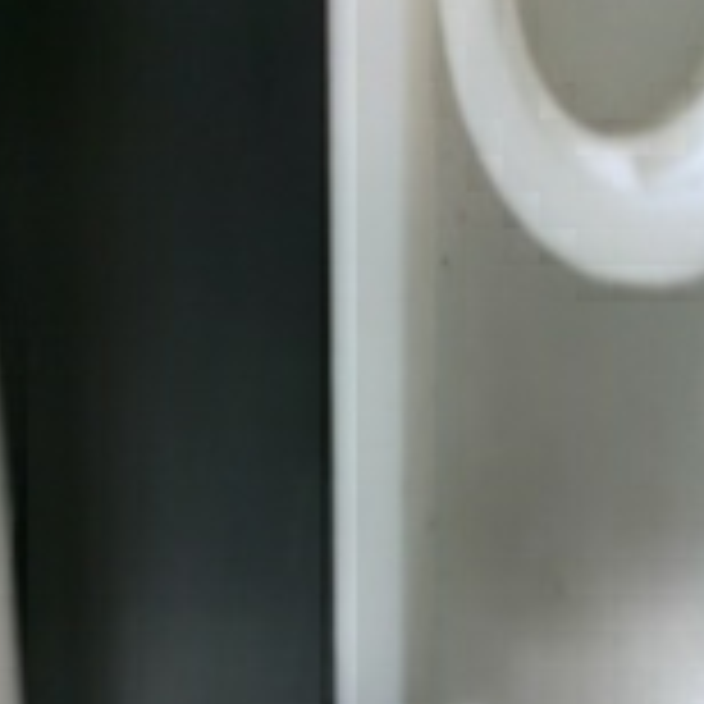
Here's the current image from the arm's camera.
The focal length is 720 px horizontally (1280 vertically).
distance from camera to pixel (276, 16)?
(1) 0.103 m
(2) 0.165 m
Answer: (1)
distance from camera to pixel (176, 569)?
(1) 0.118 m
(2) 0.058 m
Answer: (1)
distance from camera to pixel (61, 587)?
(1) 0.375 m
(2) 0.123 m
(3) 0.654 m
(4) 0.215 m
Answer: (2)
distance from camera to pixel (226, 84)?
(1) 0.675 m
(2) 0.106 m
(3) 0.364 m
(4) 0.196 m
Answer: (2)
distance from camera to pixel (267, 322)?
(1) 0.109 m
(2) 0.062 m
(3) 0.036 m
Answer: (1)
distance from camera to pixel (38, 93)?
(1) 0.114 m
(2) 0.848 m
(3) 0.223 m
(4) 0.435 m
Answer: (1)
